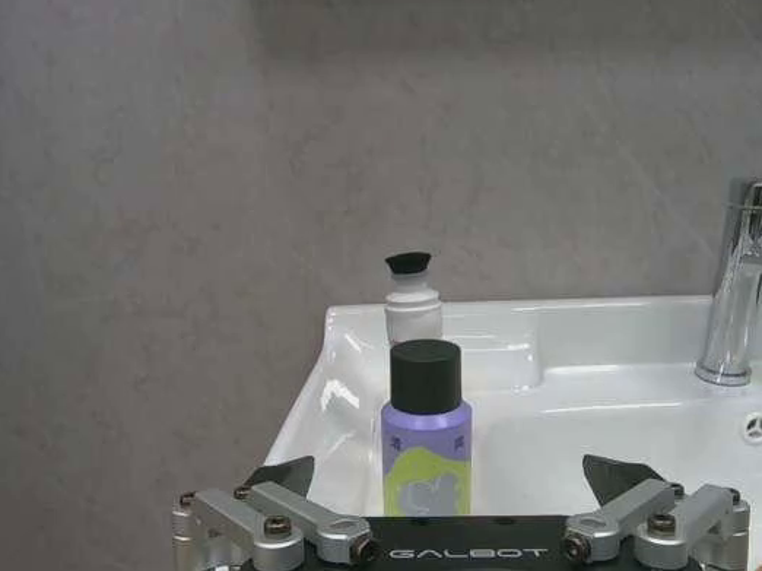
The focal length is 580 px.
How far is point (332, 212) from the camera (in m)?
0.583
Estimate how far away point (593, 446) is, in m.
0.512
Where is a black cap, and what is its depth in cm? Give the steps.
Position in the image: (425, 364)
Edges: (425, 339), (425, 414)
Size in pixels = 414 - 339 = 75 px
Actual size ≈ 3.7 cm
Distance from the camera = focal length × actual size / size in pixels = 580 × 3.7 / 75 = 28.6 cm
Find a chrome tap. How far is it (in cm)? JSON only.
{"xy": [756, 199], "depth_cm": 49.4}
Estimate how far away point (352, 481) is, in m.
0.372
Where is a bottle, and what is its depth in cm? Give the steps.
Position in the image: (425, 415)
Edges: (381, 427), (470, 427)
Size in pixels = 470 - 381 = 89 px
Actual size ≈ 4.2 cm
Distance from the camera = focal length × actual size / size in pixels = 580 × 4.2 / 89 = 27.4 cm
